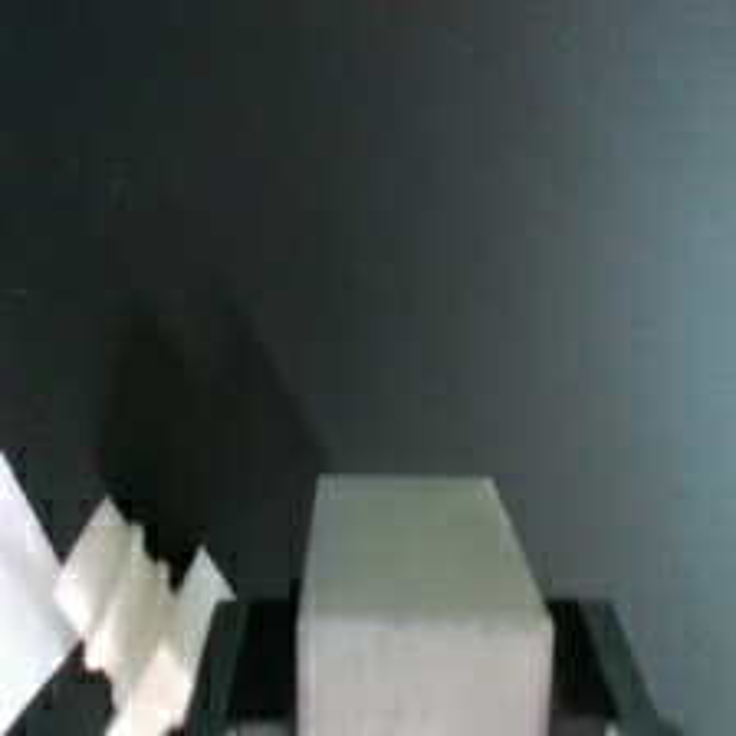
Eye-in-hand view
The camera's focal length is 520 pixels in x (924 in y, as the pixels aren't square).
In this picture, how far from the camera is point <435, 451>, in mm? 160 millimetres
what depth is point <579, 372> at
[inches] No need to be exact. 6 inches
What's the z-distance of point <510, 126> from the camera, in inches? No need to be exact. 6 inches
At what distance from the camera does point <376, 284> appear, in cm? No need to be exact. 15 centimetres
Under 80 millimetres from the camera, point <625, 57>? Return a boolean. False
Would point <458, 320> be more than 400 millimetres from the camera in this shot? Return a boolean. False
